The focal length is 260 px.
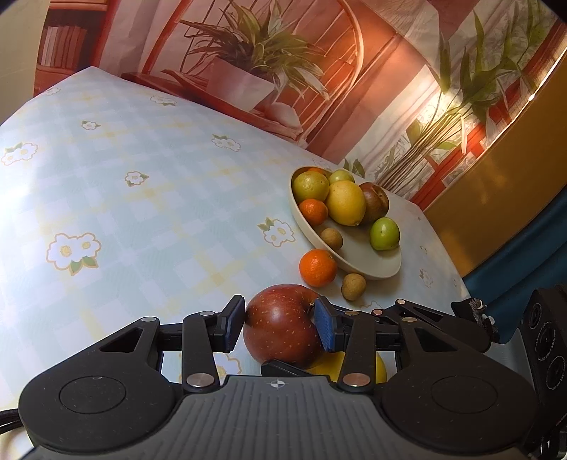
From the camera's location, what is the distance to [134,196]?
0.717 ft

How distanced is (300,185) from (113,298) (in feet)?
0.793

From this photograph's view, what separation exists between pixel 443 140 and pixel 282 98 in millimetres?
470

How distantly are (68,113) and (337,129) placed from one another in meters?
0.554

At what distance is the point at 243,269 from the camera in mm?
236

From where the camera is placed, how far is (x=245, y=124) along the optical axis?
438 mm

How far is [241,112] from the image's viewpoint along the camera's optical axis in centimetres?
52.3

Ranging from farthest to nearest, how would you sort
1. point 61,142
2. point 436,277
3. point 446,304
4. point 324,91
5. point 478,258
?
point 478,258 → point 324,91 → point 436,277 → point 446,304 → point 61,142

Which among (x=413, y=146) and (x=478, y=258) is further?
(x=478, y=258)

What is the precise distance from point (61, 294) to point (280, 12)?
0.540 meters

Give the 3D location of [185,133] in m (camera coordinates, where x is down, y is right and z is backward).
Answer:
(-0.144, -0.126, -0.323)

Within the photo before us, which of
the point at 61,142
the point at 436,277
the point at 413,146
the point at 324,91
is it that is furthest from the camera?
the point at 413,146

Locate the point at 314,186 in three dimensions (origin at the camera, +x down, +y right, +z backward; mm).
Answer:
(-64, 43, -316)

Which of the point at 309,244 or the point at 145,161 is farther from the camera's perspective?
the point at 309,244

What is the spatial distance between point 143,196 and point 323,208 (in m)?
0.196

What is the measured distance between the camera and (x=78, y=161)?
0.662 ft

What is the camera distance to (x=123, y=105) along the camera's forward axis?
0.294m

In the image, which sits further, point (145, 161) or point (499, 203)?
point (499, 203)

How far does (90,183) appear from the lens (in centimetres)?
19.8

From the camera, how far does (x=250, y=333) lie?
0.145m

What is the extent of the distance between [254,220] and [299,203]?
7.2 cm

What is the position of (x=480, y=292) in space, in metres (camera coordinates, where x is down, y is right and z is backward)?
(0.188, 0.720, -0.728)

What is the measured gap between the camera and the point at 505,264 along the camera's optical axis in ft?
2.173
